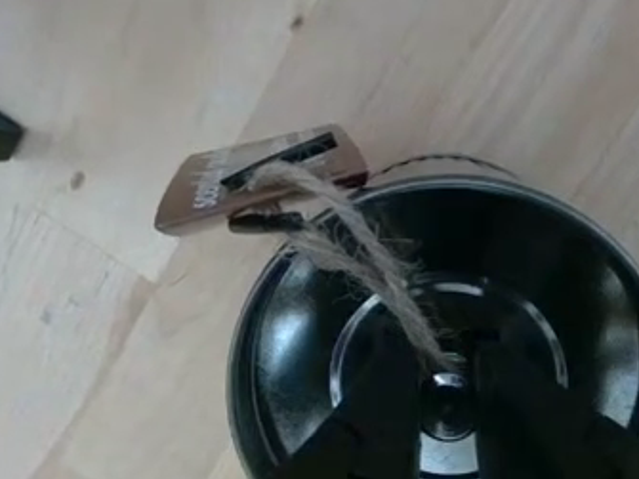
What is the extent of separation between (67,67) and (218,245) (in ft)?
0.22

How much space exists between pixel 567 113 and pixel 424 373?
9.8 centimetres

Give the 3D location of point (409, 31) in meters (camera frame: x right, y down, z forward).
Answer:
(0.024, -0.055, 0.163)

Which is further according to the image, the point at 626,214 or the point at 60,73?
the point at 60,73

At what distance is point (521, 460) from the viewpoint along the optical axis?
0.07 m

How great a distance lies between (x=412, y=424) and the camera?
2.87 inches

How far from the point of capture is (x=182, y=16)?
0.575 ft

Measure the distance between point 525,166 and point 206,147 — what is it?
0.296ft

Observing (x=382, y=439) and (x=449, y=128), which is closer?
(x=382, y=439)

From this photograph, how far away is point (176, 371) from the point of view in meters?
0.20

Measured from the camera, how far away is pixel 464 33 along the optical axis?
0.526ft

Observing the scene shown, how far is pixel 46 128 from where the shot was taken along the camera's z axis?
0.19 metres

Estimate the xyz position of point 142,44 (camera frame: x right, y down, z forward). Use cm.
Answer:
(-4.9, -5.4, 18.0)

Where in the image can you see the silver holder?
(456, 313)

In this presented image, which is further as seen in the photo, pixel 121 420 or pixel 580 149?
pixel 121 420

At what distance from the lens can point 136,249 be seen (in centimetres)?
19.5

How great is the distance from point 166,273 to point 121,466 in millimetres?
74

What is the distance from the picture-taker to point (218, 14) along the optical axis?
173mm
